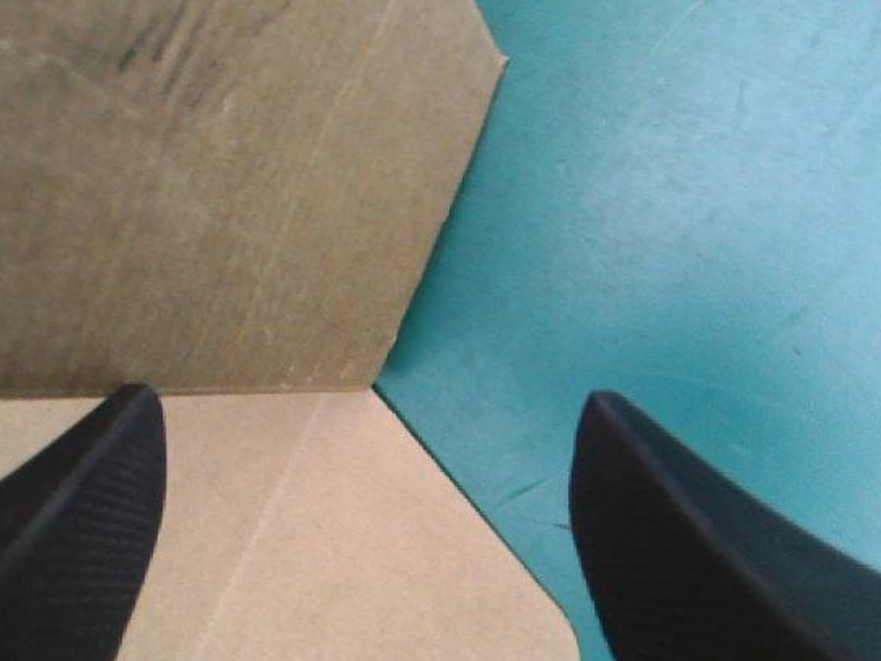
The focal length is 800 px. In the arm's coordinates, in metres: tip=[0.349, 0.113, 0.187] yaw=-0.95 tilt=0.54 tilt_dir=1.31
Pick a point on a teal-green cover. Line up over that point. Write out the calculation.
Teal-green cover: pixel (663, 232)
Where the gripper would land: (505, 367)
Offset right in the picture ≈ 0.042 m
Offset up in the picture ≈ 0.038 m
Picture right, in the arm's axes = (cos(yaw), sin(yaw)) = (cos(-0.95), sin(-0.95)) = (0.582, -0.813)
Picture up, in the arm's axes = (-sin(yaw), cos(yaw)) = (0.813, 0.582)
Move = offset right × picture right + offset up × picture up = 0.042 × (0.582, -0.813) + 0.038 × (0.813, 0.582) = (0.055, -0.012) m
New position = tip + move = (0.349, 0.113) + (0.055, -0.012) = (0.404, 0.101) m
Length of the move = √(0.055² + (-0.012)²) = 0.056 m
Lined up before the move (within 0.02 m)? 0.056 ≥ 0.02, so no
